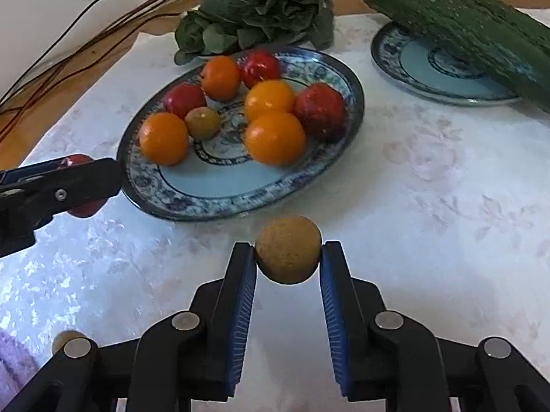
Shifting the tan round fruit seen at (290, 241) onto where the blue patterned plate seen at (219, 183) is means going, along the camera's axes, 4.3 cm to the left, 1.3 cm up and 10.1 cm forward.
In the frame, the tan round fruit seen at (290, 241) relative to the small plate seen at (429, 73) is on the left.
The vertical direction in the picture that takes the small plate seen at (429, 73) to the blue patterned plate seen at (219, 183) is down.
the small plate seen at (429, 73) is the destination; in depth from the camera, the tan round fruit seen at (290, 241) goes farther
